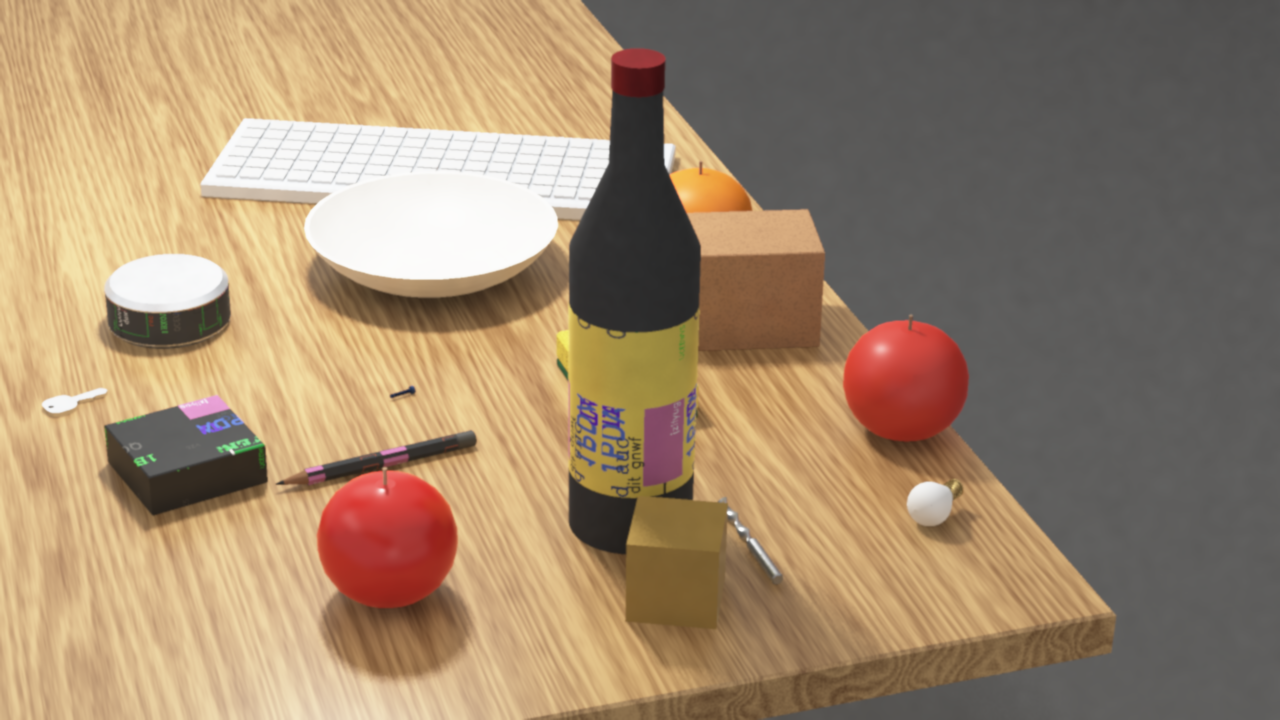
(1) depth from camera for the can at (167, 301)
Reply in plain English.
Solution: The distance between the lens and the can at (167, 301) is 5 ft.
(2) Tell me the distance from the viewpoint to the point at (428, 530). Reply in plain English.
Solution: The image puts the point at (428, 530) at a depth of 4 ft.
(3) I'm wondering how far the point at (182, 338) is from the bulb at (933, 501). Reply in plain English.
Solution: distance from the bulb at (933, 501) to the point at (182, 338) is roughly 2 ft
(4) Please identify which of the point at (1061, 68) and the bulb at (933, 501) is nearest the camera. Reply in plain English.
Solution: Between the point at (1061, 68) and the bulb at (933, 501), the one more in the foreground is the bulb at (933, 501).
